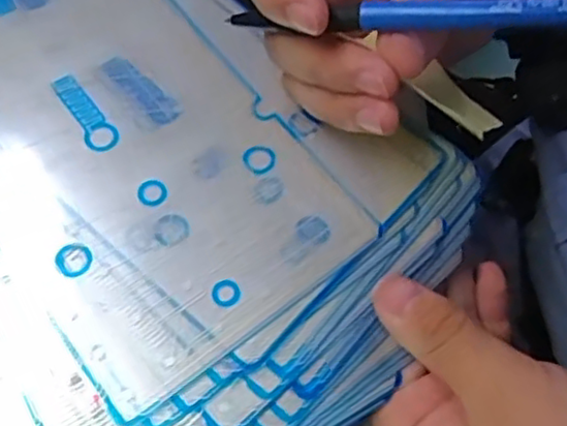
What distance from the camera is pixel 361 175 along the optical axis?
25.0 centimetres

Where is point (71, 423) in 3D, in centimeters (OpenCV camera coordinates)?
(-6.5, 6.4, 21.1)

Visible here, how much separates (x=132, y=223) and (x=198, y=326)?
0.04m

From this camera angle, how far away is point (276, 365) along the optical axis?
0.22m

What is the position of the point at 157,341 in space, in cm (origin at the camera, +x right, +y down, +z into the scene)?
(-4.0, 4.1, 21.9)

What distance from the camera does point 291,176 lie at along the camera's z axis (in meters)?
0.25

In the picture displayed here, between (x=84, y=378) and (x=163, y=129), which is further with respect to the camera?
(x=163, y=129)

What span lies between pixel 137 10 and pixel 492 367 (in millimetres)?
190

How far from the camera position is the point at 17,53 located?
10.43 inches

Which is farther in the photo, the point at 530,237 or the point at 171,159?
the point at 530,237

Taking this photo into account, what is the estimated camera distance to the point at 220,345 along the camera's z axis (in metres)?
0.22

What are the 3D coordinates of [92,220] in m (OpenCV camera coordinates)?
(-0.065, 0.003, 0.237)

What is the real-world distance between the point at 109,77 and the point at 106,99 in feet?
0.03

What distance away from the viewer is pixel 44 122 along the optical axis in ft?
0.83

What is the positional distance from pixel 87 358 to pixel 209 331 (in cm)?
3.8

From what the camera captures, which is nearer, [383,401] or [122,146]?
[383,401]

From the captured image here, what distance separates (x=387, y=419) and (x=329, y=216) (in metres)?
0.07

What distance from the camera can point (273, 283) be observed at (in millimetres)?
229

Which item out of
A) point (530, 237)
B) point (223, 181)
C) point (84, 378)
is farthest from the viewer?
point (530, 237)

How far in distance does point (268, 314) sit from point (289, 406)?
3.0 centimetres

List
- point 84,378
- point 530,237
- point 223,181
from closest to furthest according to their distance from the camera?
point 84,378, point 223,181, point 530,237

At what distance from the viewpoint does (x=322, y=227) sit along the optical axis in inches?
9.39

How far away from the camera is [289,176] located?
0.25m
